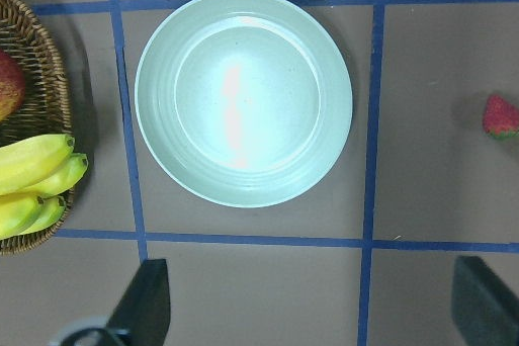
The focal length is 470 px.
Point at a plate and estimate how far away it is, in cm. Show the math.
Pixel: (244, 86)
Opposite edges: (135, 98), (351, 98)
Size in pixels = 351 - 135 = 216 px
True size ≈ 19.6 cm
Depth = focal length · true size / size in pixels = 470 · 19.6 / 216 = 42.6 cm
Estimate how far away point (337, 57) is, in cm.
40.9
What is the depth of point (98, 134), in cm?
47.4
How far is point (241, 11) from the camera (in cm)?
40.9
